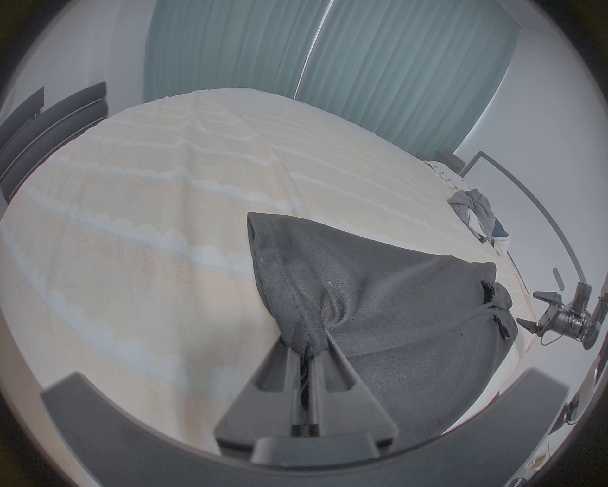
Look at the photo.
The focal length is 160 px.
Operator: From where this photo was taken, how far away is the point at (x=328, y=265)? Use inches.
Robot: 5.1 in
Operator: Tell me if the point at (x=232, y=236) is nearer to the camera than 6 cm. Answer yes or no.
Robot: no
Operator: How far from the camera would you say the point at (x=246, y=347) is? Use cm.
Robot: 8.3 cm
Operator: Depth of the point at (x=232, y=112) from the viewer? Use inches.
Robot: 12.3 in
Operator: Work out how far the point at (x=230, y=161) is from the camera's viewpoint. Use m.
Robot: 0.182 m
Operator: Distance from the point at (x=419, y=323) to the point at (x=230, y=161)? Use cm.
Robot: 27.8 cm
